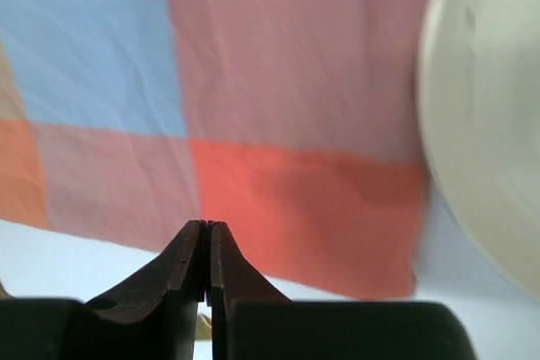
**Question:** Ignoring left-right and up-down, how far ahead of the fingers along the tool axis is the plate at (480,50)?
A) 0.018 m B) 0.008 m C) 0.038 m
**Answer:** C)

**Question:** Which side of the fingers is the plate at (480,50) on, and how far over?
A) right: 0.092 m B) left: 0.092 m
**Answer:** A)

